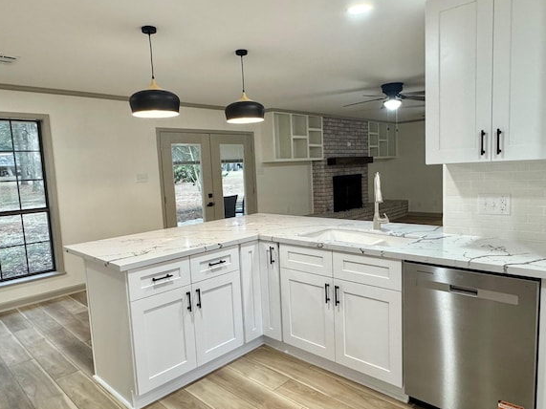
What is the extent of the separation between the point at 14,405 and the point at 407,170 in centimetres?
912

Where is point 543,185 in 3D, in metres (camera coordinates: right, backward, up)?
(1.47, -2.06, 0.10)

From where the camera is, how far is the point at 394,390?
2.19 m

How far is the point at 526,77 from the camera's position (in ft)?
6.01

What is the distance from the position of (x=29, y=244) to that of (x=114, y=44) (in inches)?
105

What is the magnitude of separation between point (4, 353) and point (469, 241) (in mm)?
3527

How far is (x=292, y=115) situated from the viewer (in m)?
6.79

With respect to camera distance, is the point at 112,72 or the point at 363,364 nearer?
the point at 363,364

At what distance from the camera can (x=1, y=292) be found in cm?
388

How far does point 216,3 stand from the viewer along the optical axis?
230cm

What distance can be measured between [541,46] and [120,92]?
4157mm

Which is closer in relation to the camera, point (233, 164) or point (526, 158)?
point (526, 158)

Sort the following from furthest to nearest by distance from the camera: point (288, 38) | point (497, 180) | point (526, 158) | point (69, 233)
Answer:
point (69, 233) → point (288, 38) → point (497, 180) → point (526, 158)

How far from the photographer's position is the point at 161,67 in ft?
11.7

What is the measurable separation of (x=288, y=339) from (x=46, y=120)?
141 inches

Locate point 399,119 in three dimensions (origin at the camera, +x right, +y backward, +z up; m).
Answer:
(3.04, -9.08, 2.04)

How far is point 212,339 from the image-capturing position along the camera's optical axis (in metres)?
2.48

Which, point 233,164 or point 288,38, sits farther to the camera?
point 233,164

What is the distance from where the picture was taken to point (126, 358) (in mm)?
2153

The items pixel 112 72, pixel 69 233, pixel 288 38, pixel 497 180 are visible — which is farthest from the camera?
pixel 69 233

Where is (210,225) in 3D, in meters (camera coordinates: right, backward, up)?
(-0.55, -3.27, -0.18)

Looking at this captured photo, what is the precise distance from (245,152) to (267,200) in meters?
0.96

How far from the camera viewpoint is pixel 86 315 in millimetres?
3642
